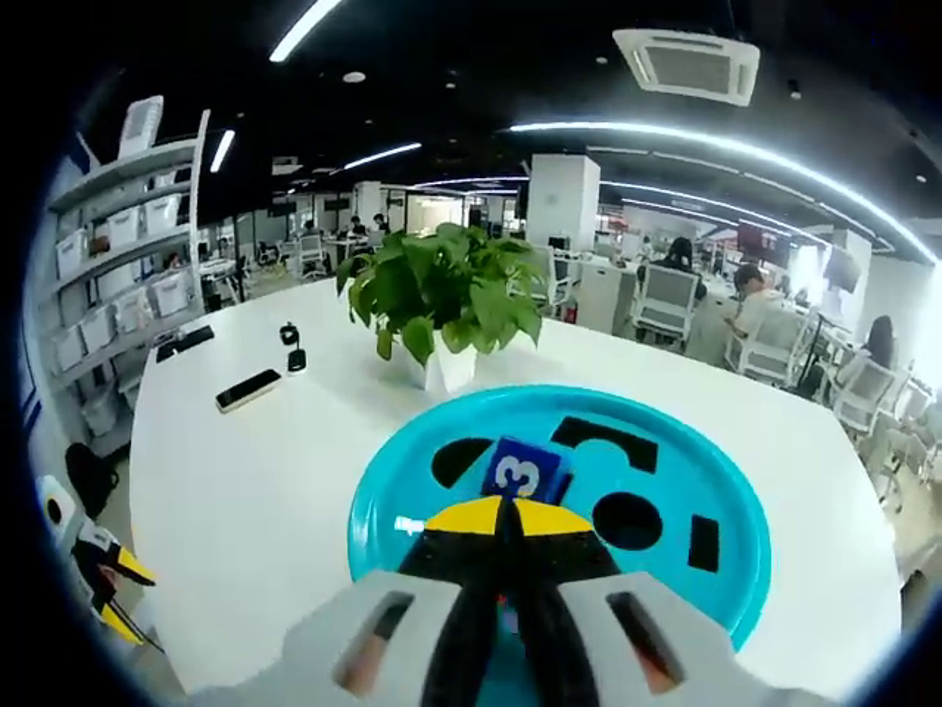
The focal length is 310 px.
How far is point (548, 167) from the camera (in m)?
4.45
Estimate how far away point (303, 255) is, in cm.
507.3
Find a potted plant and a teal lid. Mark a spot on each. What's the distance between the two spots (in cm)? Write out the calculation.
Potted plant: pixel (442, 295), depth ≈ 44.7 cm
Teal lid: pixel (398, 500), depth ≈ 12.1 cm
Gap in the image plane ≈ 16.1 cm
Depth gap = 44.7 - 12.1 = 32.6 cm
Total distance = √(gap in the image plane² + depth gap²) = √(16.1² + 32.6²) = 36.4 cm
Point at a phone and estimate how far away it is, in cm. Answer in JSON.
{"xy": [248, 389], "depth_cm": 48.6}
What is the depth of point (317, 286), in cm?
141.9
